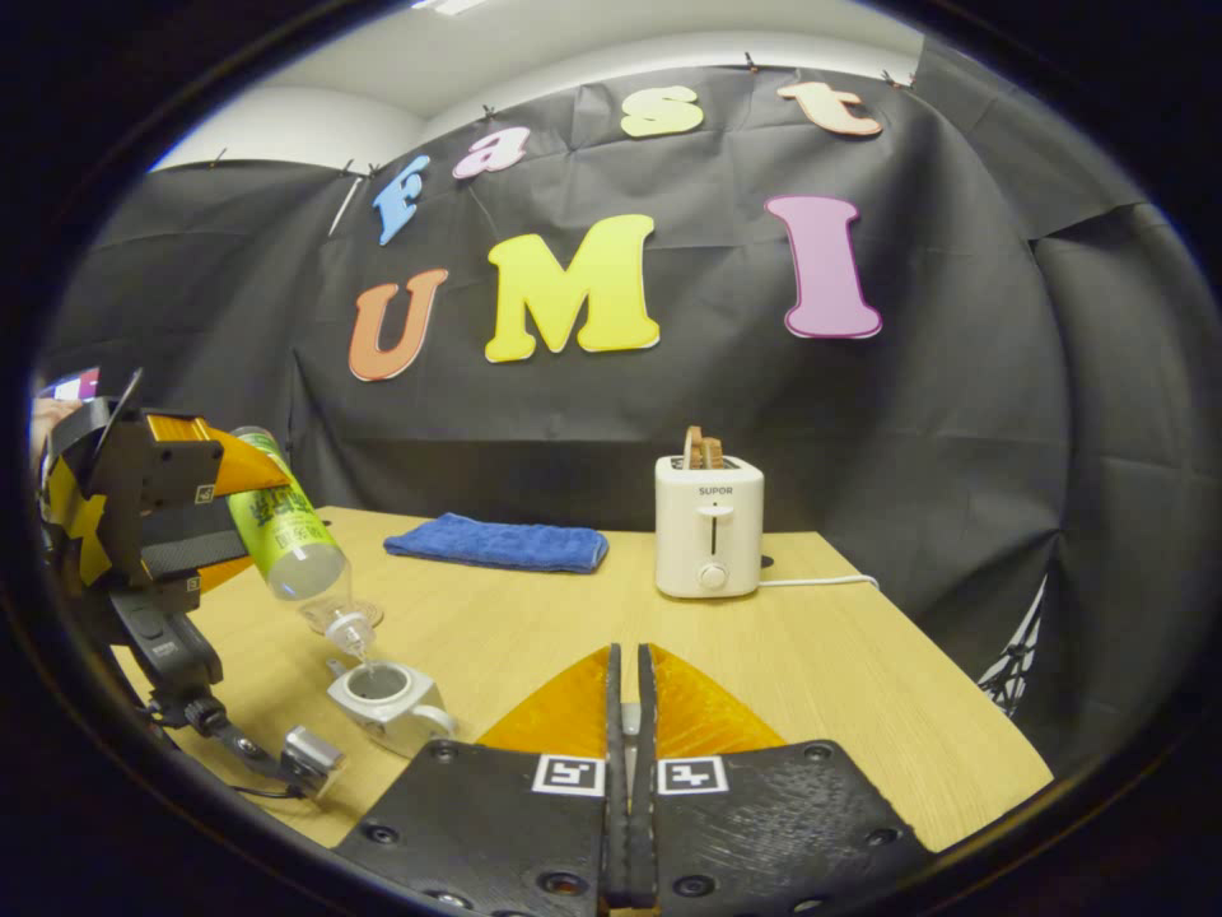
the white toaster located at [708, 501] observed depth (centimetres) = 42.1
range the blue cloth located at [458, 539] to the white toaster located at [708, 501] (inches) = 15.8
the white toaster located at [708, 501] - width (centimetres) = 11.7
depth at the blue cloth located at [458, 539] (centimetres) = 58.7
